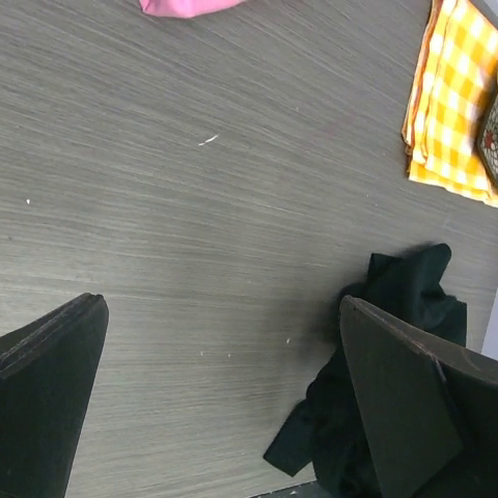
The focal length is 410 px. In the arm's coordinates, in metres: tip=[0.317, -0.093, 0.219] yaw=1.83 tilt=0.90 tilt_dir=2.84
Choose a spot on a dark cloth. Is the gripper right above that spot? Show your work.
Dark cloth: pixel (321, 433)
Where the gripper would land: (75, 241)
Offset right in the image ≈ 0.262 m
Offset up in the image ≈ -0.245 m
Image right, in the arm's axes = (cos(yaw), sin(yaw)) = (cos(1.83), sin(1.83)) = (-0.256, 0.967)
Image up, in the arm's axes = (-sin(yaw), cos(yaw)) = (-0.967, -0.256)
Move = offset right × image right + offset up × image up = 0.262 × (-0.256, 0.967) + (-0.245) × (-0.967, -0.256) = (0.170, 0.316) m
Goal = tip + move = (0.317, -0.093) + (0.170, 0.316) = (0.487, 0.223) m
Length of the move = √(0.170² + 0.316²) = 0.359 m
Lined up (within 0.02 m)? 0.359 ≥ 0.02, so no
